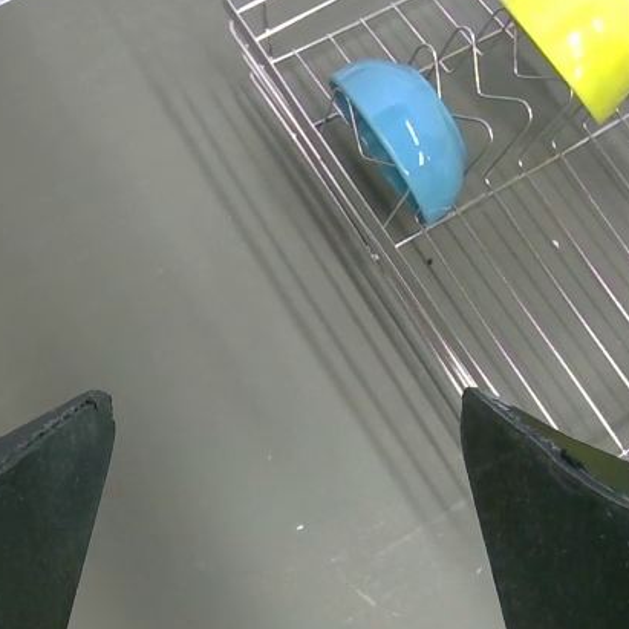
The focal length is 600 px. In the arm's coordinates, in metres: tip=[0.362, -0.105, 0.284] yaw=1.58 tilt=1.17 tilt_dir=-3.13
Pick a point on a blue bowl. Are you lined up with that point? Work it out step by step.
Blue bowl: at (406, 127)
Where the gripper would land if lowered straight down: (287, 470)
Offset right in the picture ~ 0.069 m
Offset up in the picture ~ 0.184 m
Picture right, in the arm's axes = (cos(yaw), sin(yaw)) = (cos(1.58), sin(1.58)) = (-0.009, 1.000)
Picture up, in the arm's axes = (-sin(yaw), cos(yaw)) = (-1.000, -0.009)
Move = offset right * picture right + offset up * picture up = 0.069 * (-0.009, 1.000) + 0.184 * (-1.000, -0.009) = (-0.185, 0.067) m
New position = tip + move = (0.362, -0.105) + (-0.185, 0.067) = (0.177, -0.038) m
Length of the move = sqrt((-0.185)**2 + 0.067**2) = 0.197 m
Lined up (within 0.02 m)? 0.197 >= 0.02, so no
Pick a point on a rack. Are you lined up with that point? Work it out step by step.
Rack: at (583, 288)
Where the gripper would land if lowered straight down: (287, 470)
Offset right in the picture ~ 0.216 m
Offset up in the picture ~ 0.128 m
Picture right, in the arm's axes = (cos(yaw), sin(yaw)) = (cos(1.58), sin(1.58)) = (-0.009, 1.000)
Picture up, in the arm's axes = (-sin(yaw), cos(yaw)) = (-1.000, -0.009)
Move = offset right * picture right + offset up * picture up = 0.216 * (-0.009, 1.000) + 0.128 * (-1.000, -0.009) = (-0.130, 0.215) m
New position = tip + move = (0.362, -0.105) + (-0.130, 0.215) = (0.232, 0.110) m
Length of the move = sqrt((-0.130)**2 + 0.215**2) = 0.251 m
Lined up (within 0.02 m)? 0.251 >= 0.02, so no
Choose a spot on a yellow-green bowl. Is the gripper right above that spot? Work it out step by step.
Yellow-green bowl: at (586, 16)
Where the gripper would land if lowered straight down: (287, 470)
Offset right in the picture ~ 0.182 m
Offset up in the picture ~ 0.260 m
Picture right, in the arm's axes = (cos(yaw), sin(yaw)) = (cos(1.58), sin(1.58)) = (-0.009, 1.000)
Picture up, in the arm's axes = (-sin(yaw), cos(yaw)) = (-1.000, -0.009)
Move = offset right * picture right + offset up * picture up = 0.182 * (-0.009, 1.000) + 0.260 * (-1.000, -0.009) = (-0.262, 0.180) m
New position = tip + move = (0.362, -0.105) + (-0.262, 0.180) = (0.100, 0.075) m
Length of the move = sqrt((-0.262)**2 + 0.180**2) = 0.318 m
Lined up (within 0.02 m)? 0.318 >= 0.02, so no
